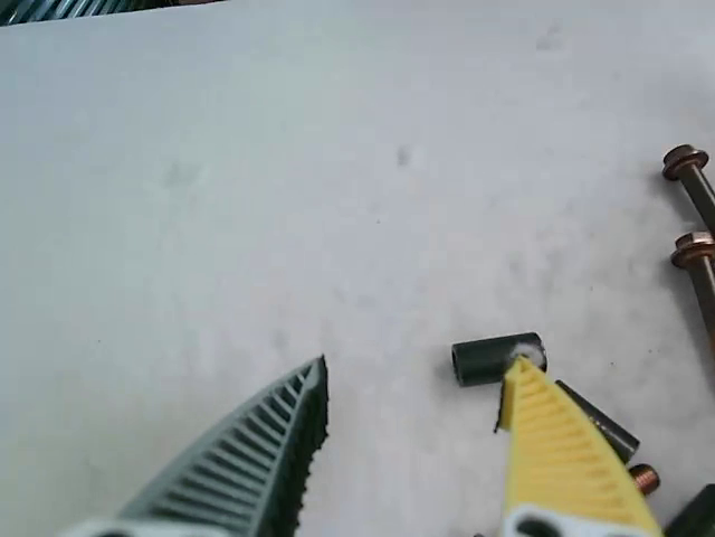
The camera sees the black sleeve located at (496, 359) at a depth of 19.8 cm.
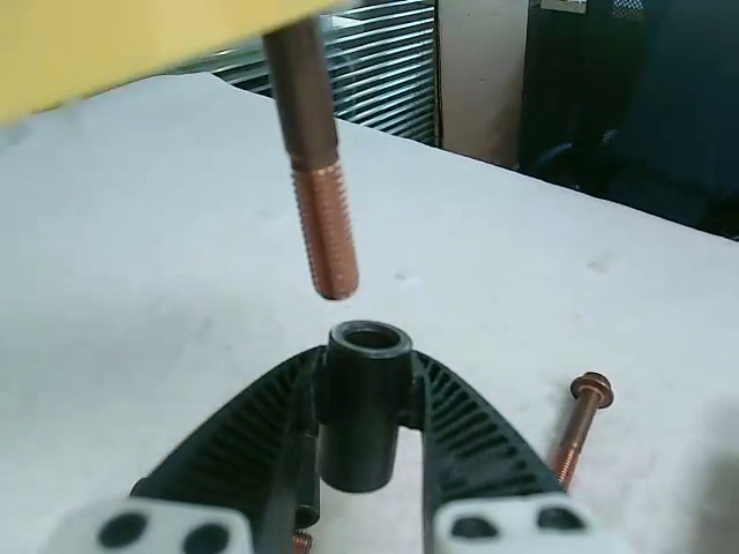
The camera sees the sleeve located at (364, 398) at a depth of 11.8 cm.
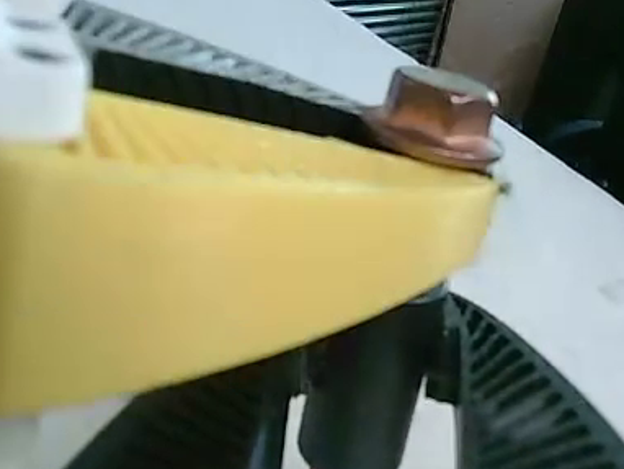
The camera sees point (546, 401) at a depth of 9.5 cm.
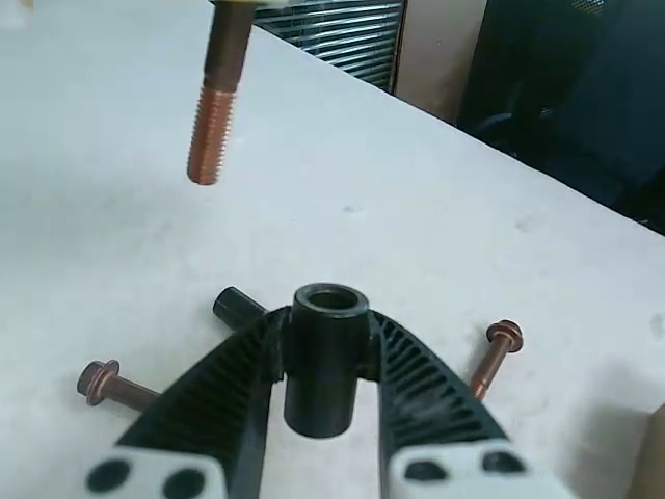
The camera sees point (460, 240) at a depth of 34.7 cm.
